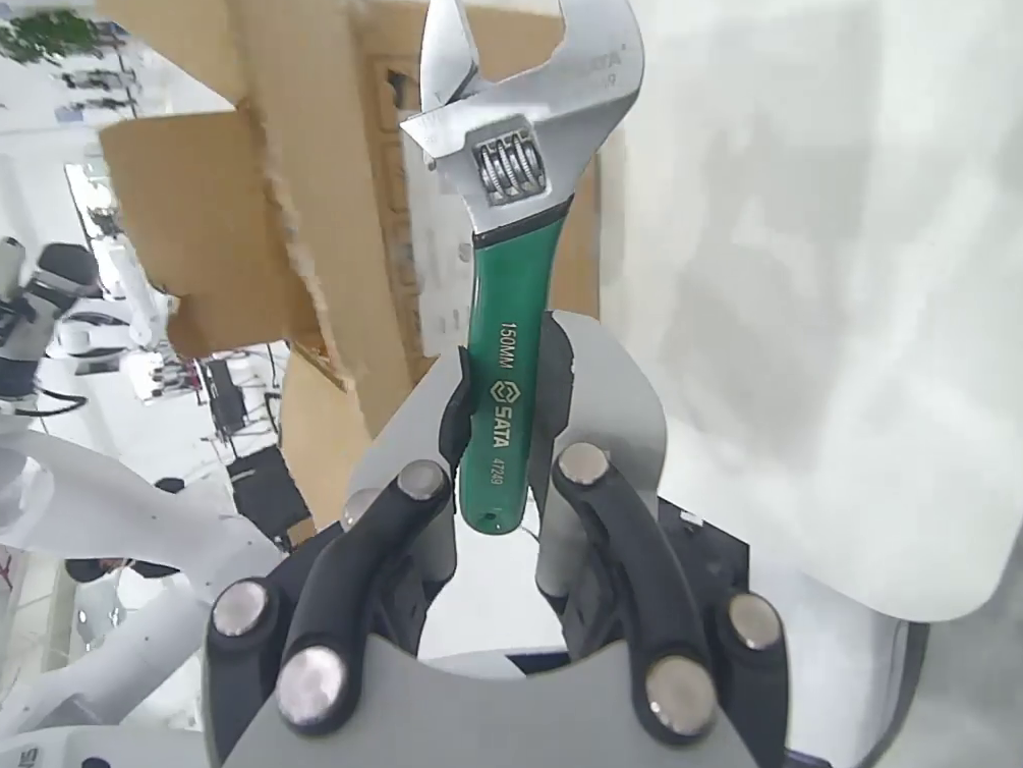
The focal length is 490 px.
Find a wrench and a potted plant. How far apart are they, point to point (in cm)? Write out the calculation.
Wrench: pixel (527, 173), depth: about 10.8 cm
Potted plant: pixel (44, 34), depth: about 431.7 cm
Offset in the image plane: about 533.8 cm
Depth offset = 431.7 - 10.8 = 420.9 cm
Distance = sqrt(offset in the image plane^2 + depth offset^2) = sqrt(533.8^2 + 420.9^2) = 679.8 cm
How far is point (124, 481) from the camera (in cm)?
54.9
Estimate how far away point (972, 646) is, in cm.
69.9
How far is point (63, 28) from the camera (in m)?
4.34
